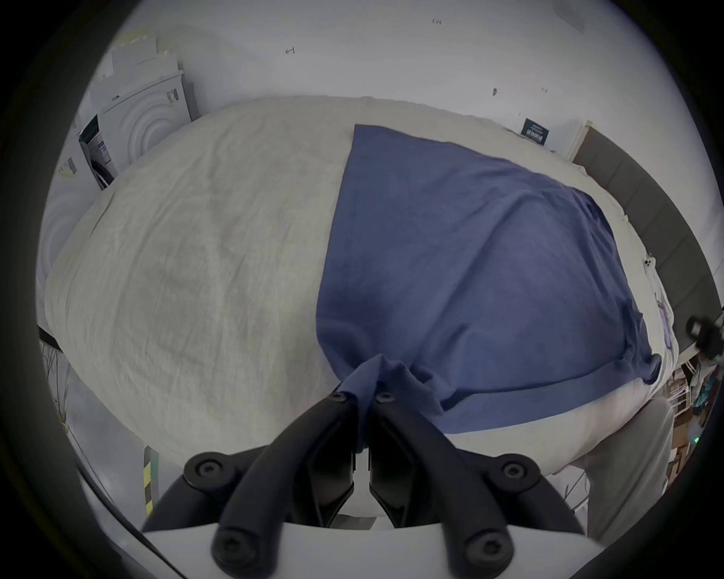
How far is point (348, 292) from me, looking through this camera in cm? 16.5
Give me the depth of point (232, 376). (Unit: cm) 12.5
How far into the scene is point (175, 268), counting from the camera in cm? 16.4
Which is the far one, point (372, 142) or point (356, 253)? point (372, 142)
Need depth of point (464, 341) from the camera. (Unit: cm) 15.0
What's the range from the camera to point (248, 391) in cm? 12.1
